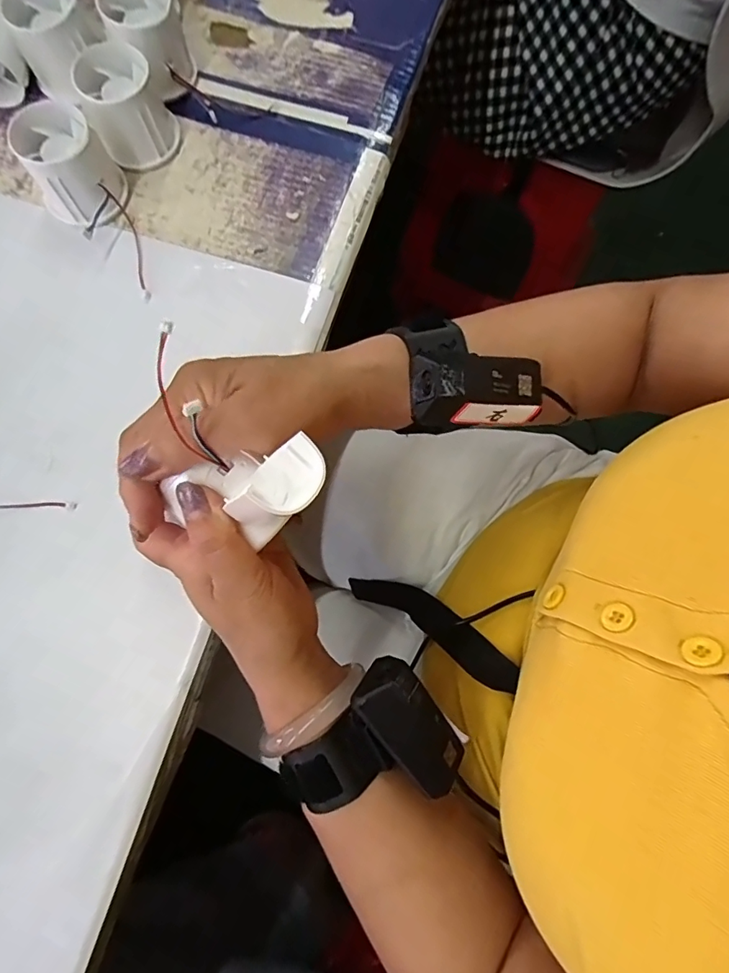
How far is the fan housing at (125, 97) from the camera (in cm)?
34.8
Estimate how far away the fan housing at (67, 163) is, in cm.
33.6
